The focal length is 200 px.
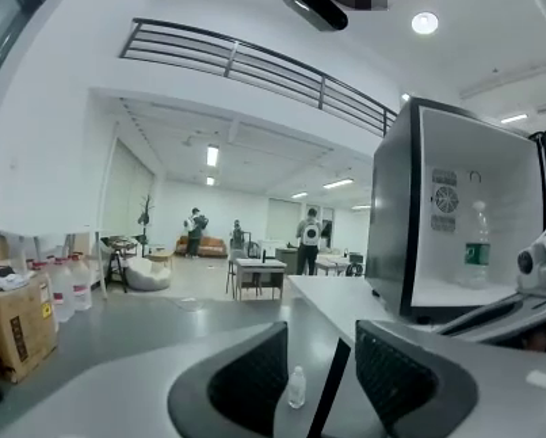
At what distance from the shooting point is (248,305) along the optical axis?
2.47 m

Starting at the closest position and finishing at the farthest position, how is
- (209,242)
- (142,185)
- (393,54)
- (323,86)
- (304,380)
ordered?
1. (304,380)
2. (323,86)
3. (393,54)
4. (142,185)
5. (209,242)

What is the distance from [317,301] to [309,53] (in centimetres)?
415.3

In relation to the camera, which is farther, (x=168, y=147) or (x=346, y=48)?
(x=168, y=147)

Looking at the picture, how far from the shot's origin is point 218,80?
243.8 centimetres

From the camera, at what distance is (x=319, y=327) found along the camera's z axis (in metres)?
1.88

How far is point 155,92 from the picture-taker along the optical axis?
7.221 ft

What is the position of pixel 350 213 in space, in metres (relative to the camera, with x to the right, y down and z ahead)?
(2.716, -0.204, 6.901)

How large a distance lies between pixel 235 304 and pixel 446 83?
7.28 metres

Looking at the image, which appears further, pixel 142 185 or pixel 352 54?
pixel 142 185

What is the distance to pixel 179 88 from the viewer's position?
229.2 centimetres

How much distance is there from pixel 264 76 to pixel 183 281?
395.2cm

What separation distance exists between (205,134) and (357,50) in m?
3.67

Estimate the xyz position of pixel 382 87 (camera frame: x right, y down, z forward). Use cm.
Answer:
(230.6, -300.9, 368.9)

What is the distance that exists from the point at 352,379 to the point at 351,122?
3.66 m

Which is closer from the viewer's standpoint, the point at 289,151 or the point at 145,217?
the point at 289,151

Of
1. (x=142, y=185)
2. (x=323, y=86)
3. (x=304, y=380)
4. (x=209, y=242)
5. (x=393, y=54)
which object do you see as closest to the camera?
(x=304, y=380)

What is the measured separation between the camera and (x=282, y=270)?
2735 millimetres

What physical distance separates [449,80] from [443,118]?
21.514 feet

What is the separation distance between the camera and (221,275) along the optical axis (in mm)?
4794

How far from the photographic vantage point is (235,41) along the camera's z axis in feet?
8.64

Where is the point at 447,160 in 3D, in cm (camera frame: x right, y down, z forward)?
(53.3, -19.1, 47.9)

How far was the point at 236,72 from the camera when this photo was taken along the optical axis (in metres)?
2.67
